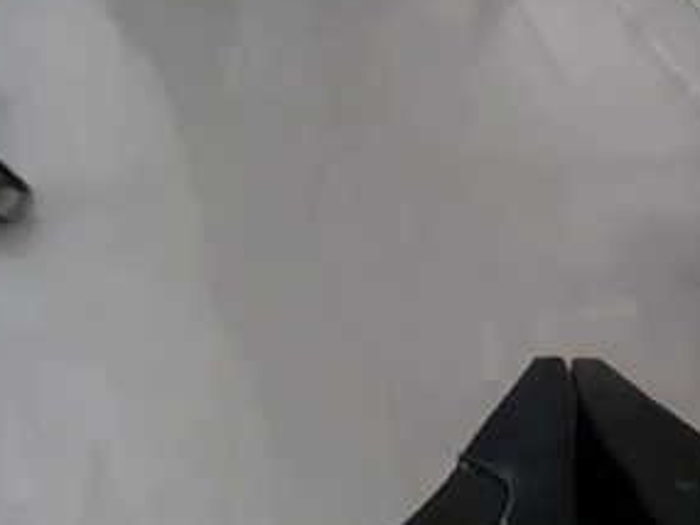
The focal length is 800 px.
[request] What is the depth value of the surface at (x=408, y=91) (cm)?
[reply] 30.3 cm or so.
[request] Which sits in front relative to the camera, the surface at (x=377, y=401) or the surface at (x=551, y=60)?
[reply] The surface at (x=377, y=401) is nearer the lens.
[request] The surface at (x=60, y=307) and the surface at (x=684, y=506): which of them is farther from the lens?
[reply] It would be the surface at (x=60, y=307).
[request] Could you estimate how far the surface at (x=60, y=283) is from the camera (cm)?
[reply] Maybe 22.8 cm.
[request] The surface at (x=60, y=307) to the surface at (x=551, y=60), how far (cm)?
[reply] They're about 21.6 cm apart.
